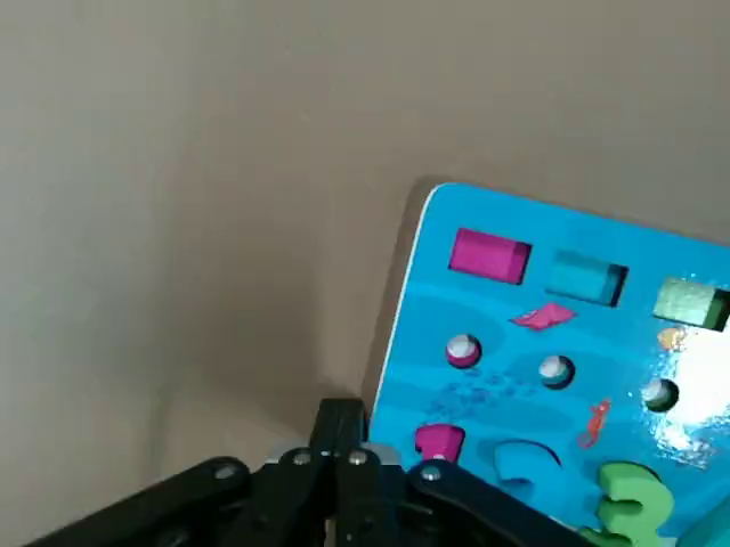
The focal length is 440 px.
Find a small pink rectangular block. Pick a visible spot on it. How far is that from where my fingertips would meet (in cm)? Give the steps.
Where the fingertips would meet: at (343, 423), depth ≈ 15.6 cm
Small pink rectangular block: at (483, 255), depth ≈ 13.7 cm
Ahead = object depth - fingertip depth = 13.7 - 15.6 = -1.9 cm
Right of the fingertips ≈ 4.4 cm
Down from the fingertips ≈ -5.8 cm
Distance = √(ahead² + right² + down²) = √((-1.9)² + 4.4² + (-5.8)²) = 7.5 cm
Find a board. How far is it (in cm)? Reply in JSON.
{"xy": [561, 335], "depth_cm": 14.0}
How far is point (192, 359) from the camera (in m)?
0.151
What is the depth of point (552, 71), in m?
0.134
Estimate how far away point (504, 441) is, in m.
0.147
